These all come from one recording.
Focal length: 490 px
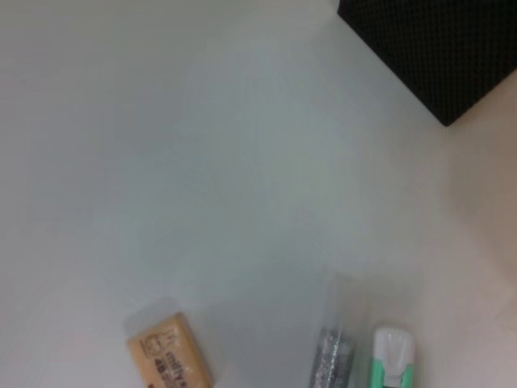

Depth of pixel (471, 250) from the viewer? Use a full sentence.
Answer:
In this image, the depth of pixel (471, 250) is roughly 20.4 cm.
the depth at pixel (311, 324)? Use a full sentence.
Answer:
The image puts pixel (311, 324) at a depth of 19.9 cm.
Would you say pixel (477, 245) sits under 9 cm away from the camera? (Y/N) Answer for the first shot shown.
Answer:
N
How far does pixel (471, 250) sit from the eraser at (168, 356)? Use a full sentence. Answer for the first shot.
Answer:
Pixel (471, 250) lies at a distance from the eraser at (168, 356) of about 12.9 cm.
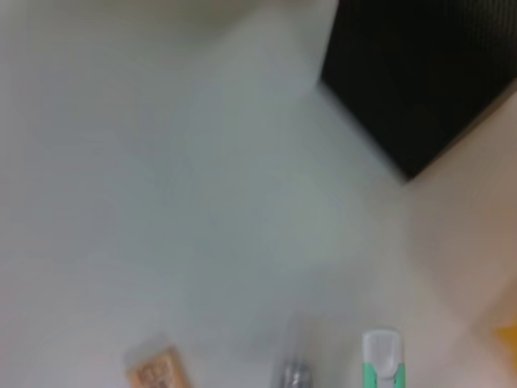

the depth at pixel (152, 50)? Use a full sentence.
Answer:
The z-distance from the camera to pixel (152, 50) is 26.8 cm.
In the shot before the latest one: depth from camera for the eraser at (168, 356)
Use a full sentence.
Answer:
The eraser at (168, 356) appears at a camera distance of 18.9 cm.
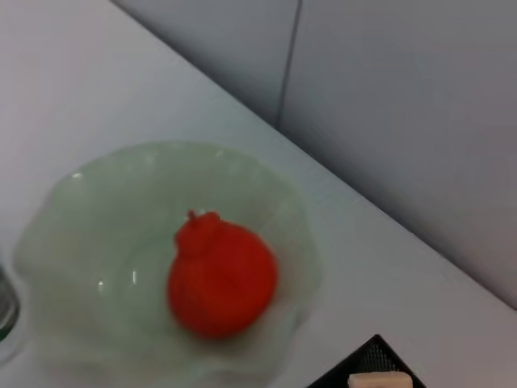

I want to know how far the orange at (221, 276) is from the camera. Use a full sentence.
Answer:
Relative to the camera, the orange at (221, 276) sits at a depth of 35.0 cm.
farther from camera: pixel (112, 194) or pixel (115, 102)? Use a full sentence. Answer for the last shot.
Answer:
Between pixel (112, 194) and pixel (115, 102), the one lying at greater depth is pixel (115, 102).
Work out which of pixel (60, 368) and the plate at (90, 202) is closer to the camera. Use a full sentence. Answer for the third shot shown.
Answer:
Out of pixel (60, 368) and the plate at (90, 202), closest to the camera is pixel (60, 368).
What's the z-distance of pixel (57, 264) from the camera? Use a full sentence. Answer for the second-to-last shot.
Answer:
Pixel (57, 264) is at a depth of 24.2 cm.
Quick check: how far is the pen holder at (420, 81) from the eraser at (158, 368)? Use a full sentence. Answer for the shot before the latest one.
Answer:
Going straight from the pen holder at (420, 81) to the eraser at (158, 368) covers 16.6 cm.
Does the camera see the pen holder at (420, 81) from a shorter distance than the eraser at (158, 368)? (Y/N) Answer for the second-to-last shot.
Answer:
Y
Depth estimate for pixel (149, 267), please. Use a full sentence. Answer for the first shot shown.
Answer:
From where the picture was taken, pixel (149, 267) is about 20.3 cm away.
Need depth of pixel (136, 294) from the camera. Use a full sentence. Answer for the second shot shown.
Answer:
The scene depth at pixel (136, 294) is 23.8 cm.
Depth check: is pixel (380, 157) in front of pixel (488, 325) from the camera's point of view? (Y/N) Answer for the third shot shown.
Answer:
N
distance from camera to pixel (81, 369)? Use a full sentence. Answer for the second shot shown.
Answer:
The estimated depth of pixel (81, 369) from the camera is 23.0 cm.
